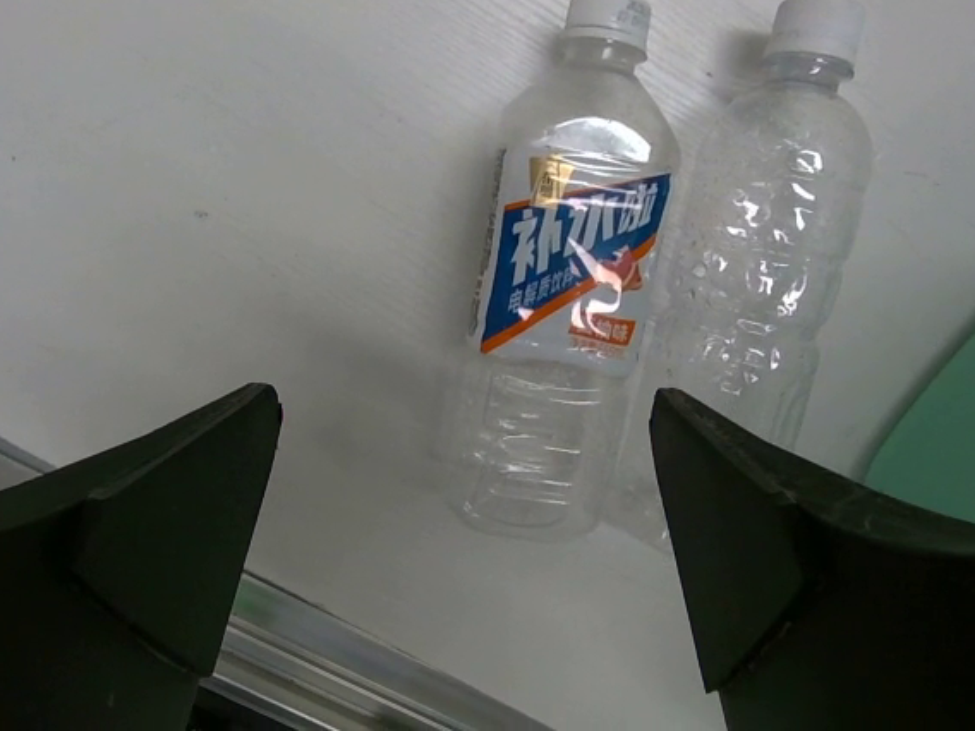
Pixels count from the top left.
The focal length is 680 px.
Operator: If the image is split into two equal columns numbered 0 and 1 from the left, which holds the white cap at x=824, y=26, column 0 or column 1?
Robot: column 1
Operator: Suppose the white cap at x=824, y=26 gets nudged to the right in the picture; would it end up more centred?
Robot: no
